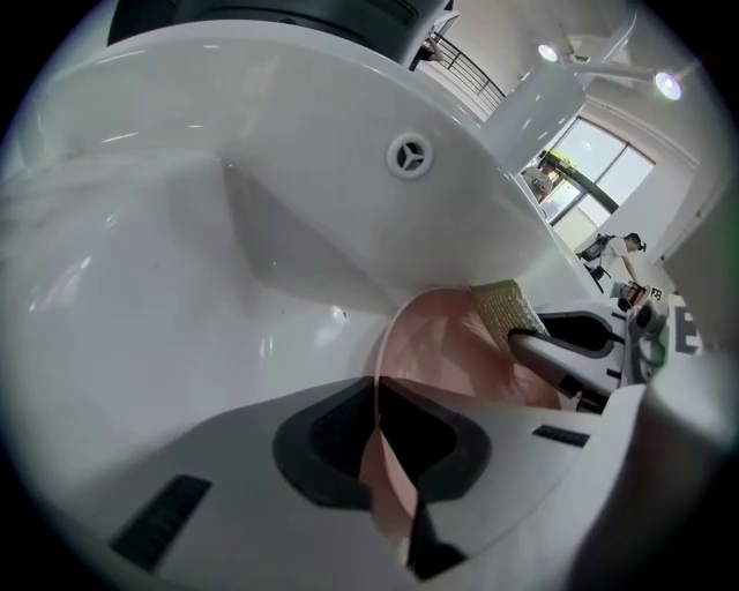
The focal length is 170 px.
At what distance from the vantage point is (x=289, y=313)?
11.8cm

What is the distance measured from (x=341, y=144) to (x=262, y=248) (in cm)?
7.8

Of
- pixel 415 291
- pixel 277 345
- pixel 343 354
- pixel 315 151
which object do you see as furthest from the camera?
pixel 415 291

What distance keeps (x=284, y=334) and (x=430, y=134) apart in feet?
0.51

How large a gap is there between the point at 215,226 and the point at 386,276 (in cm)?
12.7

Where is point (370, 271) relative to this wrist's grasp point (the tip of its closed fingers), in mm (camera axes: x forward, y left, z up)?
(34, 10, 70)

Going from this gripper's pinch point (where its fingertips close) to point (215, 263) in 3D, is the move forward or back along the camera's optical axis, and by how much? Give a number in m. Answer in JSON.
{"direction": "back", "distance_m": 0.032}

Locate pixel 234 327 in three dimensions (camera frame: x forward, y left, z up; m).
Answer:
(0.090, 0.085, -0.022)

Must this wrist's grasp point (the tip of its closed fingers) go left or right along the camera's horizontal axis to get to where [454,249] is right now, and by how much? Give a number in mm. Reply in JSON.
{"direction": "right", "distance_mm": 66}

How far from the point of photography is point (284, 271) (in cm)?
11.7

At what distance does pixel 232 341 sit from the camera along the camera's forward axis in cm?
8.7

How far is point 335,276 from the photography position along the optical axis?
0.13m

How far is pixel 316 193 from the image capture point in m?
0.09

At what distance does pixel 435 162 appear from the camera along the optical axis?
0.09m

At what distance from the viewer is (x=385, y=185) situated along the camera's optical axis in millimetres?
97

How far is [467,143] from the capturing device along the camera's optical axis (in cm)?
8.3

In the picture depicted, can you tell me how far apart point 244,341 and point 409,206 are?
139 millimetres

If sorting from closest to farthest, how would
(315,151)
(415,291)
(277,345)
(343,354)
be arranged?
(315,151), (277,345), (343,354), (415,291)

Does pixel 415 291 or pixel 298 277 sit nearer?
pixel 298 277

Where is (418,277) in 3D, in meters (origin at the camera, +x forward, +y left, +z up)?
(0.162, -0.043, 0.014)

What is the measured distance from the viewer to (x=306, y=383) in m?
0.11

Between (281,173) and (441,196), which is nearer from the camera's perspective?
(281,173)

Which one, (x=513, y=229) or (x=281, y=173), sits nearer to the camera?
(x=281, y=173)

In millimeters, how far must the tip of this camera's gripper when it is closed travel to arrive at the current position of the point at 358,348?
34

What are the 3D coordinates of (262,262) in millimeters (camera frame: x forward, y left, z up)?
(106, 75, 20)

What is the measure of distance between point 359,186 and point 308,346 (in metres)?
0.11
